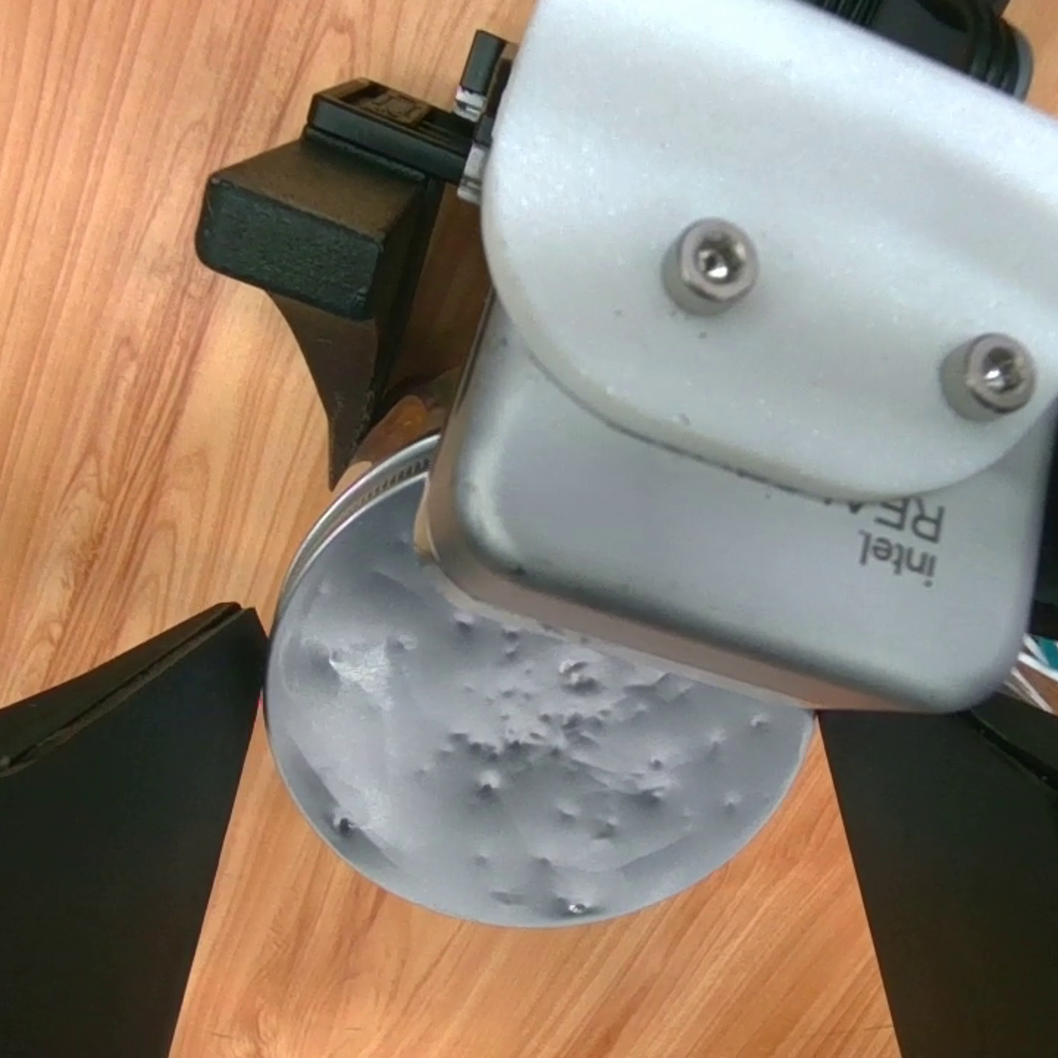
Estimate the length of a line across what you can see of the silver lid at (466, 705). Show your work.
True size ~ 8.1 cm
Edges: (288, 576), (701, 876)
Size in the image = sqrt((701 - 288)**2 + (876 - 576)**2) = 510 px
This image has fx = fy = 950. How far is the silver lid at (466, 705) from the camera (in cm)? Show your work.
Depth = focal length * true size / size in the image = 950 * 8.1 / 510 = 15.1 cm
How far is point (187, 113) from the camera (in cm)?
19.9
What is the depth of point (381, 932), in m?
0.29
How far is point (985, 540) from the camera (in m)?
0.06
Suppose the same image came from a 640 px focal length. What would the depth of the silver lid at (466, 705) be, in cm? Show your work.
Depth = focal length * true size / size in the image = 640 * 8.1 / 510 = 10.2 cm
